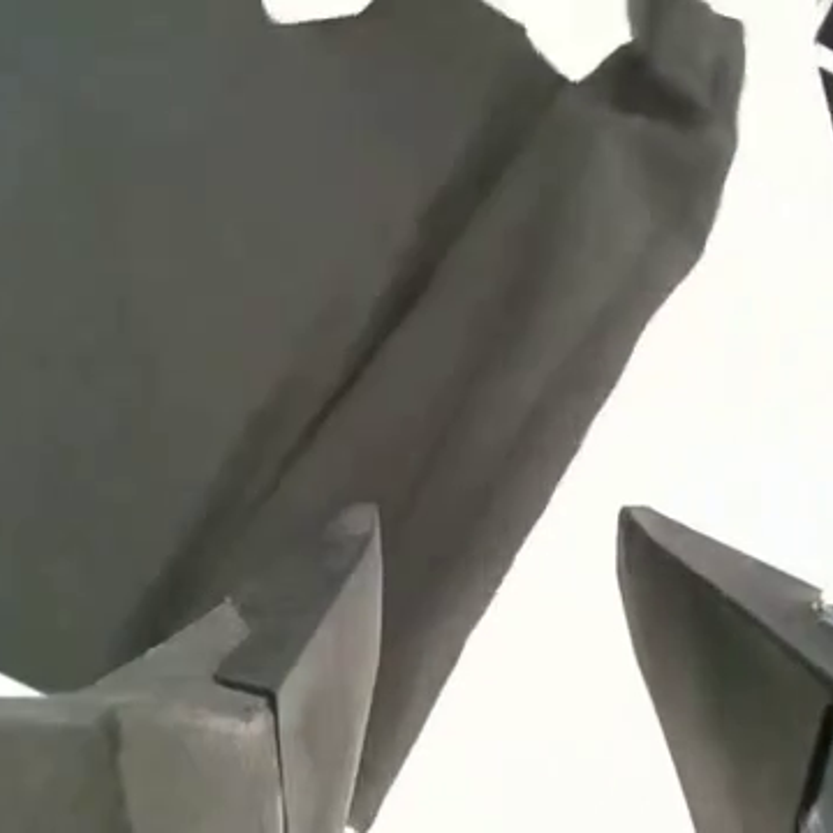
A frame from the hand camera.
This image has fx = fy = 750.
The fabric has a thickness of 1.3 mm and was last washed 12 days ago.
(1) Please tell me the depth of the towel at x=591, y=304 as seen from the camera. Give it in inches. Number only.
Solution: 8.9
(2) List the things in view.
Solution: A dark grey piece of fabric, a white surface, the two gripper jaws and some dark shapes at the right edge are in view.
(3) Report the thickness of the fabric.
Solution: The fabric is 1.3 mm thick.
(4) How far apart sideways are the gripper tips and the towel at x=591, y=304, and in what direction? Give it in inches.
Solution: right: 1.4
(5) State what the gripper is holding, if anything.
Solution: The gripper doesn't appear to be holding anything, as its jaws are open.
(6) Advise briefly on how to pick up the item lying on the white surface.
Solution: Pinch a folded edge gently and lift slowly.
(7) State the up/down offset of the towel at x=591, y=304 from the gripper's pointing line in the end effector's frame. Give it in inches.
Solution: up: 0.5
